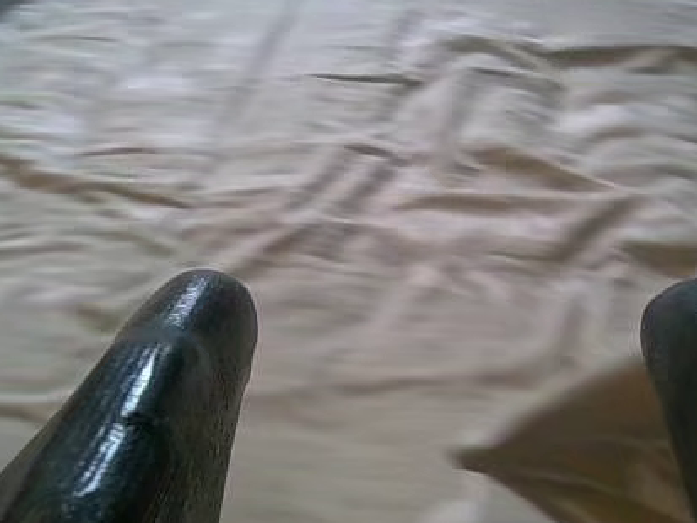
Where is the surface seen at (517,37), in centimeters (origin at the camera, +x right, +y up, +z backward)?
(17.0, 22.5, -68.5)

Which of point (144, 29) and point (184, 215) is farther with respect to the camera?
point (144, 29)

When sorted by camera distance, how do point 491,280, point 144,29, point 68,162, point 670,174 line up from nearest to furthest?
point 491,280
point 670,174
point 68,162
point 144,29

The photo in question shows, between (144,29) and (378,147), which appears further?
(144,29)

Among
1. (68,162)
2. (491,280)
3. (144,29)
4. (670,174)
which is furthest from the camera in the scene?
(144,29)

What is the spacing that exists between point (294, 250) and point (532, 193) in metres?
0.175

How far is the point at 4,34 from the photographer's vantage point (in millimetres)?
795

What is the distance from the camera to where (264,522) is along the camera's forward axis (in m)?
0.313

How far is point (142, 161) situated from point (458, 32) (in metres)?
0.348

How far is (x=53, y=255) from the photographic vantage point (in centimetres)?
47.6

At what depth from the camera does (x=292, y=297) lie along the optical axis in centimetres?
42.6

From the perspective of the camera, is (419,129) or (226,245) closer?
(226,245)

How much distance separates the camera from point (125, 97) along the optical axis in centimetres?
64.4

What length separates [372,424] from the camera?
1.146 ft

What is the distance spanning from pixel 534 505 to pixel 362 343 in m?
0.145

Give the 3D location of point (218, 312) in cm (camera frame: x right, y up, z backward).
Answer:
(-1.7, -0.7, -9.3)

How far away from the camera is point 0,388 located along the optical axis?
0.387 m

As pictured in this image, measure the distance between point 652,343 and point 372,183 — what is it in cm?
42.1

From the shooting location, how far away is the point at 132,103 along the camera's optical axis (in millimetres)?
634

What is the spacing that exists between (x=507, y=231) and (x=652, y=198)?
110 millimetres

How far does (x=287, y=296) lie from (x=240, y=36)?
0.407 metres

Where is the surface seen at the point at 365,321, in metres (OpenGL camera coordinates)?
(0.010, -0.036, -0.406)

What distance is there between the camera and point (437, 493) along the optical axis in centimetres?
31.2
